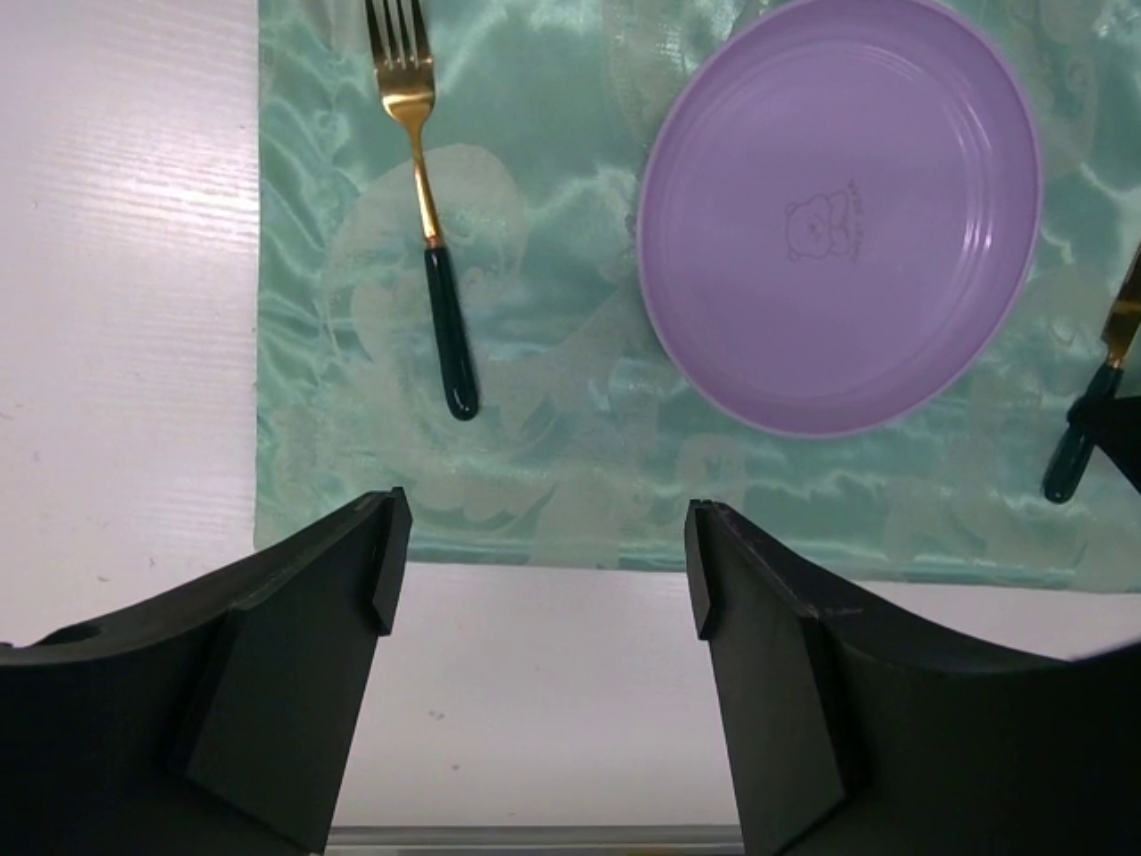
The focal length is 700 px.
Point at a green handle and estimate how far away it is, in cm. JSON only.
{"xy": [457, 366], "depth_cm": 33.5}
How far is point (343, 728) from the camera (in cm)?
12.0
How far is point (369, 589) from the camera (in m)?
0.135
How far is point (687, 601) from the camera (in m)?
0.402
